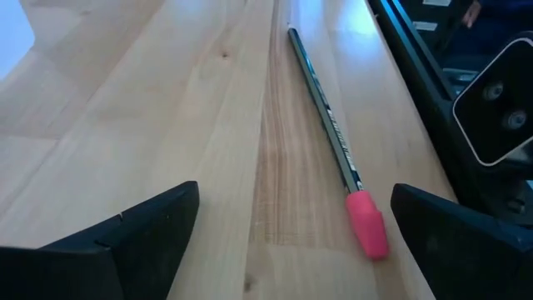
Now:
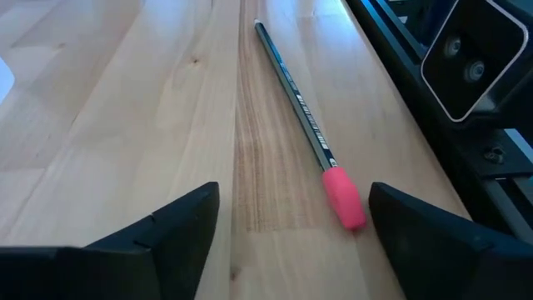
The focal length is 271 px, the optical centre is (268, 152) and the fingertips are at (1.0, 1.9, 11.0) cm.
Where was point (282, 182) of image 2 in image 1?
[305, 195]
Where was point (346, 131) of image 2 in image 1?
[372, 155]
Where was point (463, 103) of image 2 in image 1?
[495, 149]
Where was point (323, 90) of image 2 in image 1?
[352, 108]
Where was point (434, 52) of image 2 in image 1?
[470, 92]
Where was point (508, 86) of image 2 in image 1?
out of view
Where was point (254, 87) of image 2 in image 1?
[282, 93]
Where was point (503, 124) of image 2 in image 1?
[528, 176]
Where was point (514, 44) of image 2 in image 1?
out of view
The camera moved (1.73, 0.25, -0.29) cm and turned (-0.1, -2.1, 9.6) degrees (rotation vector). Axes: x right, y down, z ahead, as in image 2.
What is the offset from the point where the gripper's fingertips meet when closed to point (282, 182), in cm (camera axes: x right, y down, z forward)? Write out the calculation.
Same point in image 1: (305, 195)
Lens distortion: small
Corrected for the turn = (305, 195) rotated by (0.1, 2.1, -9.6) degrees = (322, 187)
Disparity in x = 322 - 282 = 40 px
Pixels from centre = 322 - 268 = 54 px
Depth = (focal length * move right - pixels from centre * move ahead) / disparity = (271 * 1.73 - 54 * (-0.29)) / 40 = (468.83 - (-15.66)) / 40 = 484.49 / 40 = 12.1 cm
Right of the camera = (x - centre x) * depth / focal length = (282 - 268) * 12.1 / 271 = 0.6 cm
Down from the camera = (y - centre y) * depth / focal length = (182 - 152) * 12.1 / 271 = 1.3 cm
Offset = (right, down, depth) - fingertips = (0.6, 1.3, 12.1) - (1.0, 1.9, 11.0) = (-0.4, -0.6, 1.1) cm
Between the fingers? maybe
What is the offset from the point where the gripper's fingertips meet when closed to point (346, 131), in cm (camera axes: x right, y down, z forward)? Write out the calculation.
Same point in image 1: (372, 155)
Lens distortion: small
Corrected for the turn = (372, 155) rotated by (0.1, 2.1, -9.6) degrees = (383, 136)
Disparity in x = 383 - 346 = 37 px
Pixels from centre = 383 - 268 = 115 px
Depth = (focal length * move right - pixels from centre * move ahead) / disparity = (271 * 1.73 - 115 * (-0.29)) / 37 = (468.83 - (-33.35)) / 37 = 502.18 / 37 = 13.6 cm
Right of the camera = (x - centre x) * depth / focal length = (346 - 268) * 13.6 / 271 = 3.9 cm
Down from the camera = (y - centre y) * depth / focal length = (131 - 152) * 13.6 / 271 = -1.1 cm
Offset = (right, down, depth) - fingertips = (3.9, -1.1, 13.6) - (1.0, 1.9, 11.0) = (2.9, -3.0, 2.6) cm
Between the fingers? no
